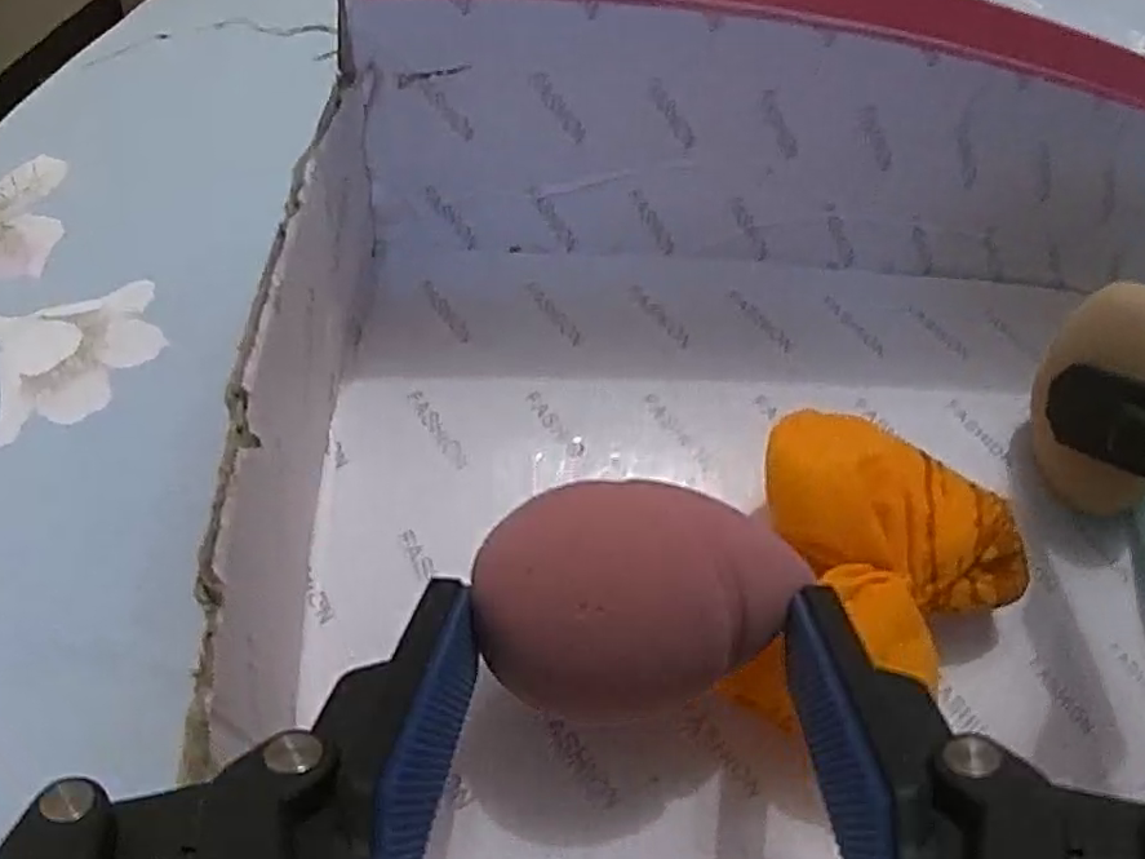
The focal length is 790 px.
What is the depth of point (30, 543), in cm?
13.6
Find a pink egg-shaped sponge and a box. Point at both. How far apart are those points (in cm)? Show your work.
Pink egg-shaped sponge: at (612, 597), depth: about 10.8 cm
Box: at (620, 200), depth: about 19.9 cm
Offset across the image: about 7.8 cm
Depth offset = 19.9 - 10.8 = 9.1 cm
Straight-line distance = sqrt(offset across the image^2 + depth offset^2) = sqrt(7.8^2 + 9.1^2) = 12.0 cm
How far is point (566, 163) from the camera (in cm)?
18.8
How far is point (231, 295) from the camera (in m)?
0.190
